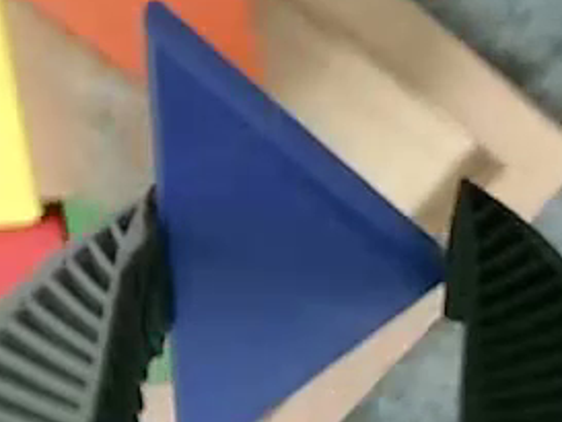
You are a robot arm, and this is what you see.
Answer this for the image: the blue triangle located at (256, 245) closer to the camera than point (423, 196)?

yes

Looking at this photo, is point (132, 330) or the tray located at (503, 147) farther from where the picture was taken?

The tray located at (503, 147), by depth.

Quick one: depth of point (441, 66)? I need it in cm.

13.7 centimetres.

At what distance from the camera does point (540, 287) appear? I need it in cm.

10.6 centimetres or so.

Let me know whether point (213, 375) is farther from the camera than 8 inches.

no

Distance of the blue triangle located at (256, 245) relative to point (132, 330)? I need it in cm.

Estimated: 2.1 centimetres.

